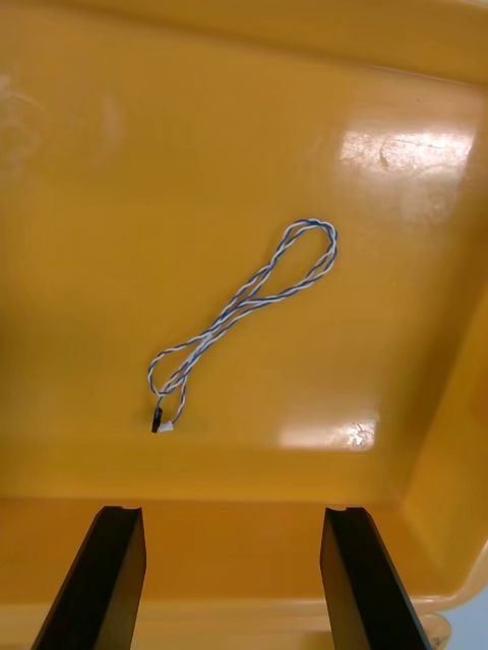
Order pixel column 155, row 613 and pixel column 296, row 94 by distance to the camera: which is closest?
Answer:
Pixel column 296, row 94 is the nearer one.
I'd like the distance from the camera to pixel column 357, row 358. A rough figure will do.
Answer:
About 24 cm from the camera.
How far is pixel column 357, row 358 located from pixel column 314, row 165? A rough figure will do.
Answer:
They're about 11 cm apart.
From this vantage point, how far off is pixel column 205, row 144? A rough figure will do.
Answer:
Roughly 19 cm from the viewpoint.
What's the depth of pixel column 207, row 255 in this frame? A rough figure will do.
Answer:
The depth is 21 cm.
